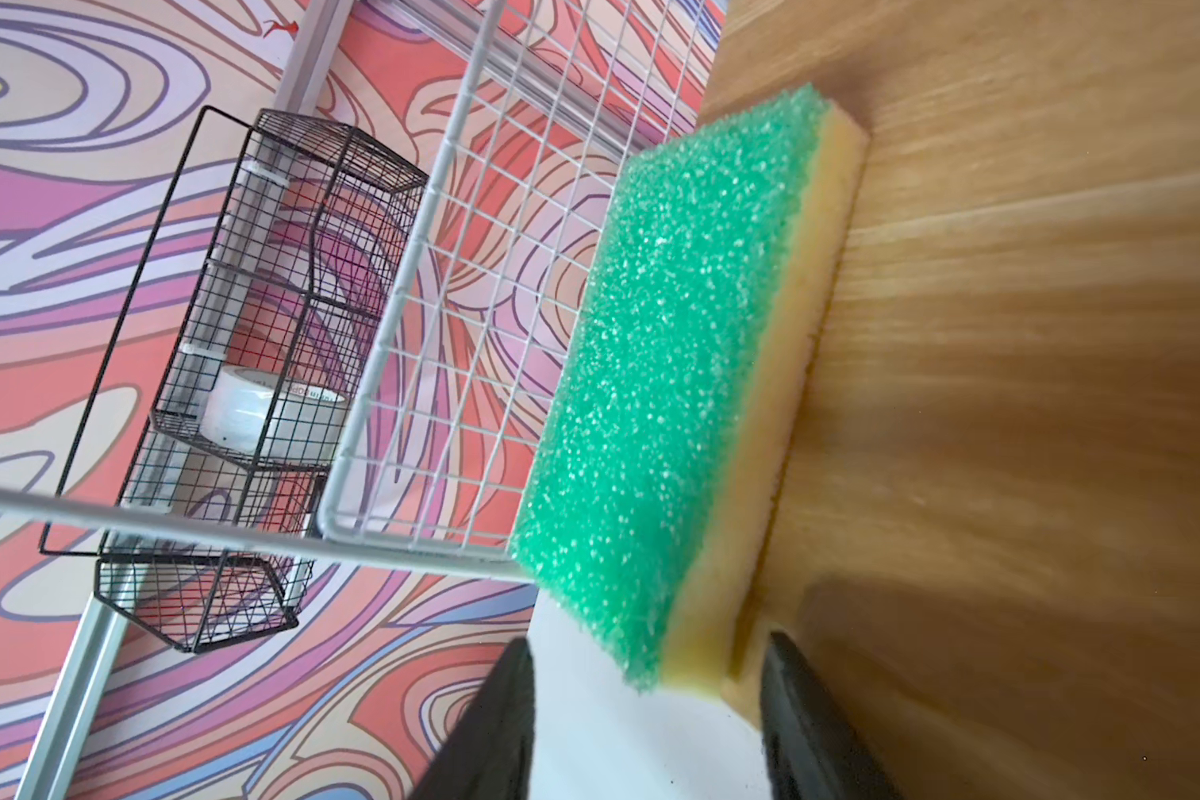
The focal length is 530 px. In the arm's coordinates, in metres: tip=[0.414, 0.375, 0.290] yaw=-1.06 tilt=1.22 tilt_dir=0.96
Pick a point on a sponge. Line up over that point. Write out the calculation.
Sponge: at (666, 435)
Where the gripper would land: (662, 666)
Offset right in the picture ≈ 0.009 m
Offset up in the picture ≈ 0.039 m
Picture right, in the arm's axes = (cos(yaw), sin(yaw)) = (cos(-1.06), sin(-1.06)) = (0.489, -0.872)
Picture up, in the arm's axes = (-sin(yaw), cos(yaw)) = (0.872, 0.489)
Move = offset right × picture right + offset up × picture up = 0.009 × (0.489, -0.872) + 0.039 × (0.872, 0.489) = (0.038, 0.011) m
New position = tip + move = (0.414, 0.375) + (0.038, 0.011) = (0.452, 0.386) m
Length of the move = √(0.038² + 0.011²) = 0.040 m
Already lined up (within 0.02 m)? 0.040 ≥ 0.02, so no
